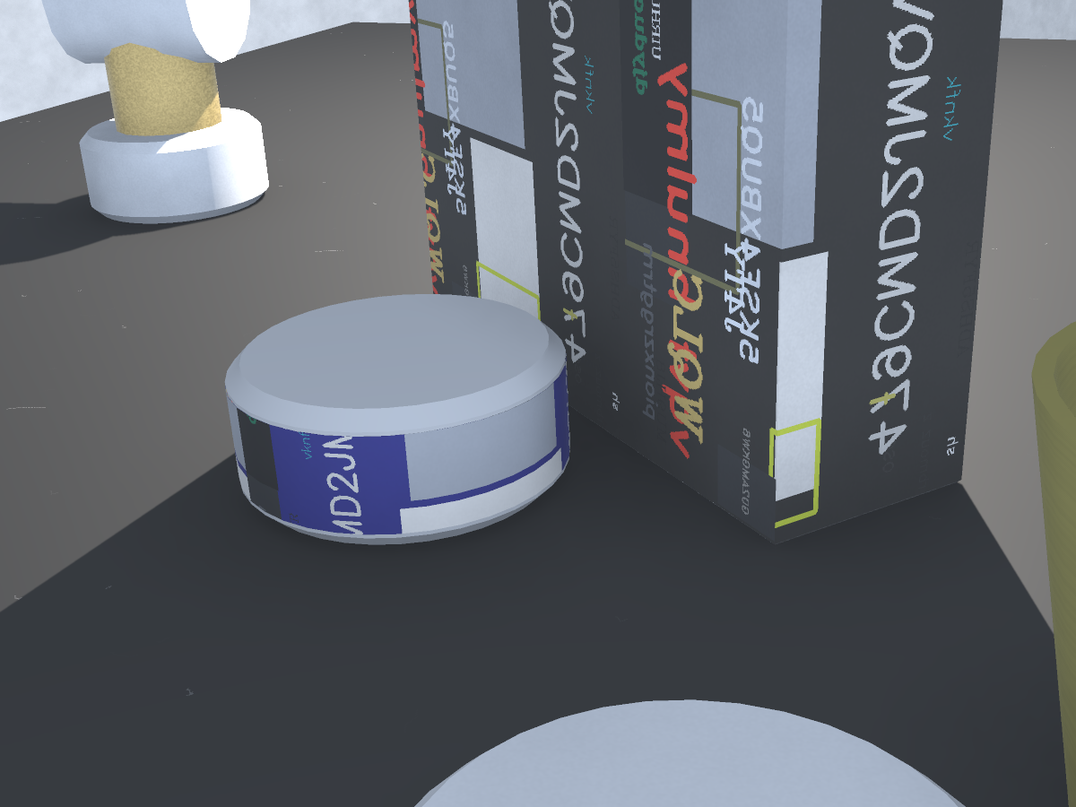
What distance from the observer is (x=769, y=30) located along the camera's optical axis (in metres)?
0.27

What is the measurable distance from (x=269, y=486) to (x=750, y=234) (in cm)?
12.6

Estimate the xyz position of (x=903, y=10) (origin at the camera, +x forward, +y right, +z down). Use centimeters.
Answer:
(27.5, 7.4, -7.9)

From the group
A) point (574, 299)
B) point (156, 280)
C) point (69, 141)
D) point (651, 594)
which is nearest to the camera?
point (651, 594)

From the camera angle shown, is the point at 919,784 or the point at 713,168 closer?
the point at 919,784

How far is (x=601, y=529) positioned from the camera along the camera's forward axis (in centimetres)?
32.1

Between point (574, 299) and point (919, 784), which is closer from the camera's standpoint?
point (919, 784)

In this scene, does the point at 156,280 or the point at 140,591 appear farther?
the point at 156,280

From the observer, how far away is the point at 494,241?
0.40 meters

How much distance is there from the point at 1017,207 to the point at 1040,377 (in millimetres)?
375

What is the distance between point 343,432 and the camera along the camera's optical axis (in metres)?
0.30

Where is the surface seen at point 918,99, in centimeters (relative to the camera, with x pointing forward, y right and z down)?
(28.5, 8.0, -6.4)

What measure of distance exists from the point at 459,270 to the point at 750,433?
0.501 feet

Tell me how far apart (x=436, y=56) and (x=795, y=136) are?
168mm

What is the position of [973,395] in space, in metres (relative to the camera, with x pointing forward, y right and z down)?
(0.380, 0.122, -0.002)

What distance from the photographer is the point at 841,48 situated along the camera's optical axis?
27.1cm

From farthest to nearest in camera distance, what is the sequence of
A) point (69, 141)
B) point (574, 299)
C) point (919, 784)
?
point (69, 141)
point (574, 299)
point (919, 784)

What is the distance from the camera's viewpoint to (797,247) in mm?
283

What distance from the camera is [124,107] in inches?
22.83

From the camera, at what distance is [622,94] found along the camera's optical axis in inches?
12.66

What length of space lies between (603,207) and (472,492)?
0.08 m

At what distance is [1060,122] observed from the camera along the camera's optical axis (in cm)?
67.2
